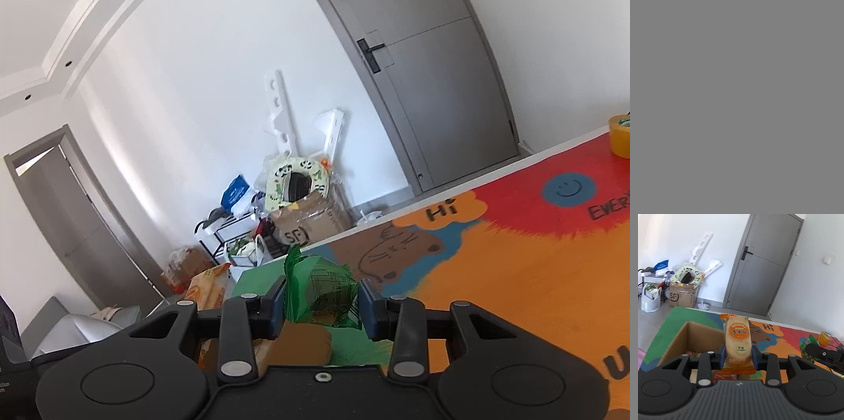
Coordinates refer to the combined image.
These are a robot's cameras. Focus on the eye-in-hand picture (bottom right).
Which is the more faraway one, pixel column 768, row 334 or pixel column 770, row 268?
Pixel column 770, row 268
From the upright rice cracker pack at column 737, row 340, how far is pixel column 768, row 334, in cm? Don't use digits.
Thirty-six centimetres
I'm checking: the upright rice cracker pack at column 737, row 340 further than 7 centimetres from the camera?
Yes
